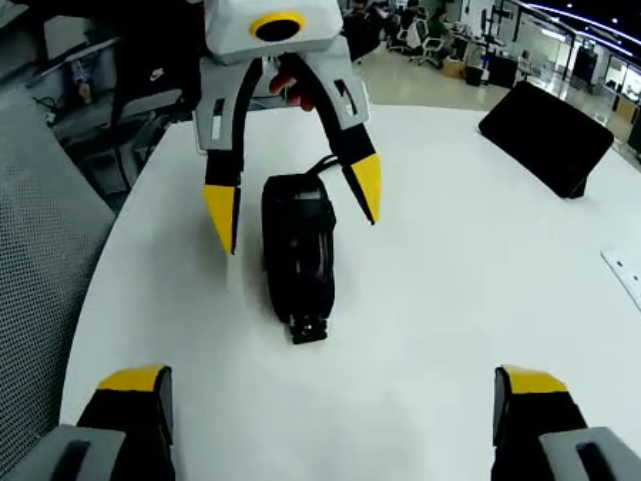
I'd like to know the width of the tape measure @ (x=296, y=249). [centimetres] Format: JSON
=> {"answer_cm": 4.2}
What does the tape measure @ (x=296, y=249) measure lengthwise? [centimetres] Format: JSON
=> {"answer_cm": 11.4}
